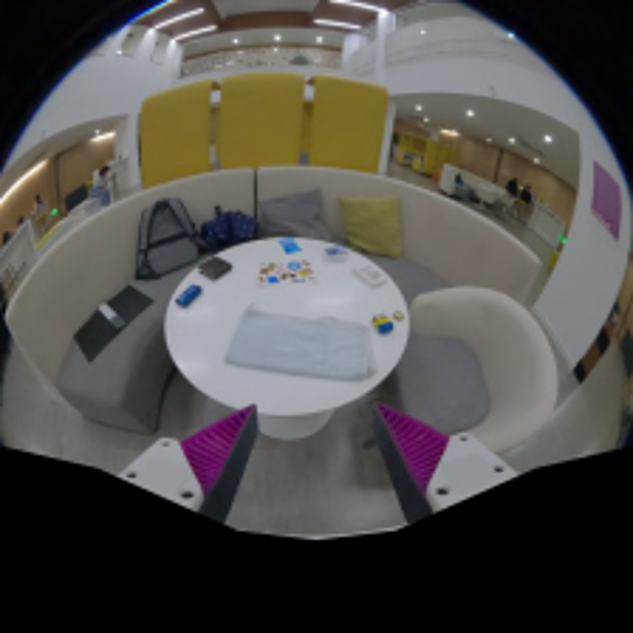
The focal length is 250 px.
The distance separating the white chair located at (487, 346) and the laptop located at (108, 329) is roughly 1763 millimetres.
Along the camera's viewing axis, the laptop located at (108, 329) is 879 millimetres out.
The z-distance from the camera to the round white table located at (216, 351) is 631 millimetres.
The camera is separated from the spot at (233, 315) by 735 millimetres.
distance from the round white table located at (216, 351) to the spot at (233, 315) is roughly 145 millimetres
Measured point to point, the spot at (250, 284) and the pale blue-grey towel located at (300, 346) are 336 millimetres apart.
